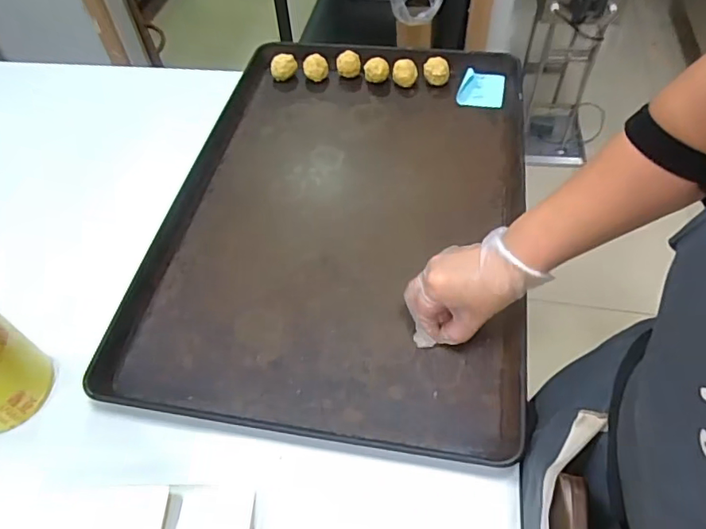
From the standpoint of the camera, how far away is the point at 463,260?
467 millimetres

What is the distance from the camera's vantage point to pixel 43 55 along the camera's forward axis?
2069 millimetres

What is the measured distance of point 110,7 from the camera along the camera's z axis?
1.792 metres

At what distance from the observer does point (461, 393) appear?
0.484m

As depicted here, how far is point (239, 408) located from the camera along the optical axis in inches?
19.08

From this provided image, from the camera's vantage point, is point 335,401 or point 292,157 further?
point 292,157

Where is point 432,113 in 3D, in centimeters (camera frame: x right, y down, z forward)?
(11.6, -22.0, 75.4)

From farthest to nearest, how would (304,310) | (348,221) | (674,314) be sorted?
(348,221) > (304,310) > (674,314)

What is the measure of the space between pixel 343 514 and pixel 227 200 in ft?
1.269

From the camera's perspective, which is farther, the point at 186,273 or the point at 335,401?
the point at 186,273

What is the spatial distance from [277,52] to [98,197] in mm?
414

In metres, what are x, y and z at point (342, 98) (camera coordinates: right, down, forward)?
(-0.016, -0.252, 0.787)

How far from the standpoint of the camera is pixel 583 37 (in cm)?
157.1

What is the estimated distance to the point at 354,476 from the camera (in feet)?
1.471

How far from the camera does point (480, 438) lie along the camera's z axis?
45.4 centimetres

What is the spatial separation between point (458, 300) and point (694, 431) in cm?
26.3

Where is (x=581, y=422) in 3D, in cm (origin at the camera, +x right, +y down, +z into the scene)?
(15.5, 10.7, 35.4)

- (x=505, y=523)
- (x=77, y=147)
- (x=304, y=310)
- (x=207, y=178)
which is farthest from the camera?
(x=77, y=147)

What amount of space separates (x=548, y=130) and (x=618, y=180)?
5.595ft

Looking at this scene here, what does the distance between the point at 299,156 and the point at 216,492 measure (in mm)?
436

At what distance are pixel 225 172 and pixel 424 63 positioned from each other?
34.7 centimetres

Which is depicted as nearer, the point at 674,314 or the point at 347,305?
the point at 674,314

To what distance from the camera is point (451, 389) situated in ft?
1.599
